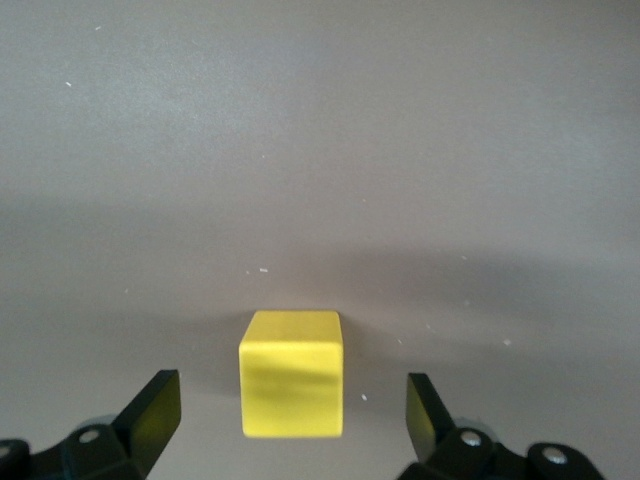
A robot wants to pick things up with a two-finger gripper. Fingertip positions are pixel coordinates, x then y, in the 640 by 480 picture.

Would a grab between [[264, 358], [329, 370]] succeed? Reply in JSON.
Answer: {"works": false, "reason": "too_narrow"}

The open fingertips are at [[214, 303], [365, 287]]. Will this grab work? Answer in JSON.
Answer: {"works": false, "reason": "slips"}

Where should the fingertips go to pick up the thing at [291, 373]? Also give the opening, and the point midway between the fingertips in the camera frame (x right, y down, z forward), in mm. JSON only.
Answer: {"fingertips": [[233, 362], [360, 364]], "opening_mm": 71, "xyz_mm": [-14, 68, 217]}

